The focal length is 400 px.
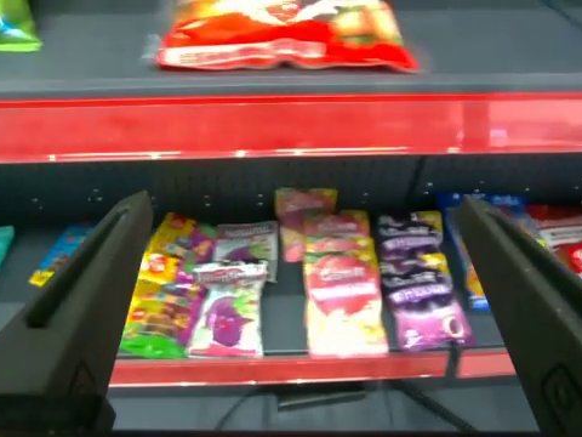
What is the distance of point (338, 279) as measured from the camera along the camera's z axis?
609mm

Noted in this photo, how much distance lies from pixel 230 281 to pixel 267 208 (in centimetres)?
18.3

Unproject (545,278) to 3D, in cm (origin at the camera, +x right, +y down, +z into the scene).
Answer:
(6.0, 1.4, 9.6)

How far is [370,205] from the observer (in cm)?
74.6

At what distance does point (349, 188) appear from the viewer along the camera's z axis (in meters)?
0.727

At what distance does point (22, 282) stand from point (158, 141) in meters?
0.525

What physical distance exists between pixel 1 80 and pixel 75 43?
6.8 centimetres

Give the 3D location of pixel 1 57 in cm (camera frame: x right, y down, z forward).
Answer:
(-21.4, -11.9, 28.9)

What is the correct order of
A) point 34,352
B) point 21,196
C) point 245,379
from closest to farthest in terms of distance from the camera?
point 34,352 → point 245,379 → point 21,196

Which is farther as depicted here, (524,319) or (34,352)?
(524,319)

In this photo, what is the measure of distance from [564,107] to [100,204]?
2.230 feet

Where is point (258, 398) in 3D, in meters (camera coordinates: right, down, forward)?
(-0.071, 0.402, 0.879)

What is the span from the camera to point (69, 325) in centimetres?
7.7

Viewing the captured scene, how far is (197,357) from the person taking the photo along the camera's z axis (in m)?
0.554

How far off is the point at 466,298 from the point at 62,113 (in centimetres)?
58.9

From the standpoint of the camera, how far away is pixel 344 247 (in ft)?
2.143

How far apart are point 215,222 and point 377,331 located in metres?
0.339

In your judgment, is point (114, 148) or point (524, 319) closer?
point (524, 319)

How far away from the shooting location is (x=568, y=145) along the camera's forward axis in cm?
28.2

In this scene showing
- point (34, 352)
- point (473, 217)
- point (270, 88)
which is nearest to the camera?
point (34, 352)

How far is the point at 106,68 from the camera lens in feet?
0.900

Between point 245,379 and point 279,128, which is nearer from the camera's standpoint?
point 279,128

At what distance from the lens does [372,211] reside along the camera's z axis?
0.738 m
